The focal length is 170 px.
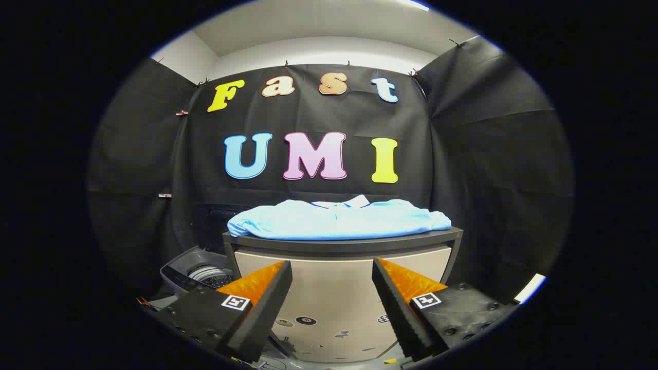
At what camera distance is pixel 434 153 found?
2.746ft

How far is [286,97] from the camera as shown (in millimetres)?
873

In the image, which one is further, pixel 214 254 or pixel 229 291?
pixel 214 254

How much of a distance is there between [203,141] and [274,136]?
0.530 metres

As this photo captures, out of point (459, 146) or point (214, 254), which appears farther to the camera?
point (459, 146)

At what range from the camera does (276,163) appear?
877 millimetres

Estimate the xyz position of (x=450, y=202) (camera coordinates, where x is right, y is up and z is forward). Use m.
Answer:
(0.620, -0.063, 0.744)

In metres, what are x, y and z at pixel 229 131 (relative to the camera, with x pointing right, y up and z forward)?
(-0.655, 0.432, 0.847)

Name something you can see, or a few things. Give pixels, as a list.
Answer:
- washing machine [198,272]
- light blue shirt [339,220]

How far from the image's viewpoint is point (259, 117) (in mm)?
865

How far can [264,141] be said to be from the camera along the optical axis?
0.871 metres

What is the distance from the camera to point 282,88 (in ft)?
2.858

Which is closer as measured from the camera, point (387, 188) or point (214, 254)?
point (214, 254)

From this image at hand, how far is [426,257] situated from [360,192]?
2.240 ft

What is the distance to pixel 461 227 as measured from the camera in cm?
65.9

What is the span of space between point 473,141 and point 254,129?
1196mm

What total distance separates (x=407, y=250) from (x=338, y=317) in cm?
18.5

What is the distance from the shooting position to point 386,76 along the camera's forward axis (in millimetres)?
882
